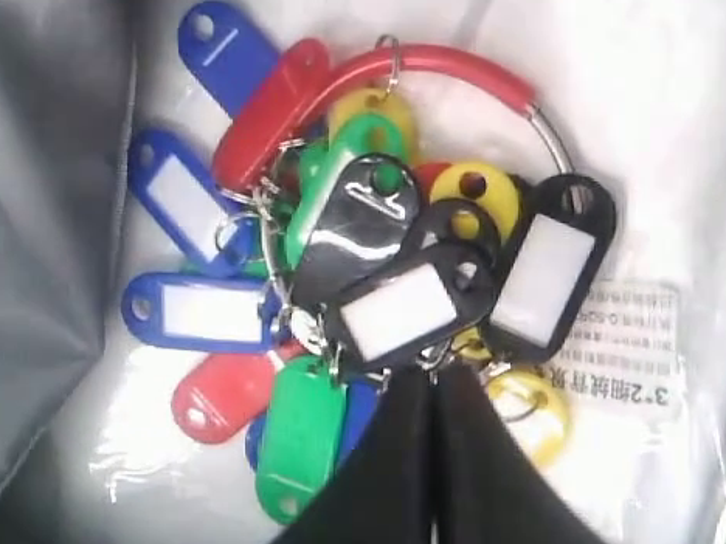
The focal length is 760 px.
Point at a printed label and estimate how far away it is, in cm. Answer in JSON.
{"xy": [618, 358], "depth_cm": 18.2}
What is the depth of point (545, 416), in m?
0.183
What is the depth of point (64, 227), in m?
0.201
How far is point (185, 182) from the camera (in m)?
0.211
